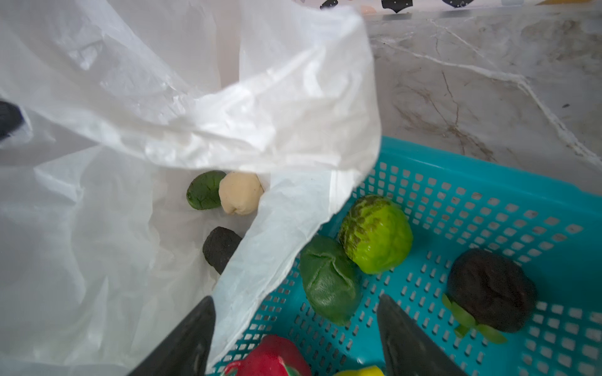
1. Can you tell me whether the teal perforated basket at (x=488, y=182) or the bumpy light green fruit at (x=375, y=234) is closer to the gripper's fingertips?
the bumpy light green fruit
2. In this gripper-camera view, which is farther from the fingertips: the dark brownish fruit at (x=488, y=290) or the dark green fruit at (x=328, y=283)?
the dark brownish fruit
